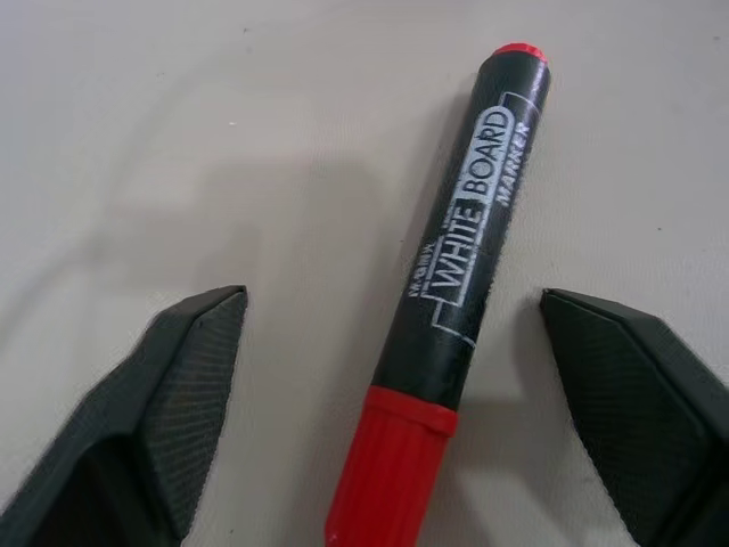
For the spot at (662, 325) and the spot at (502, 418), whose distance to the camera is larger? spot at (502, 418)
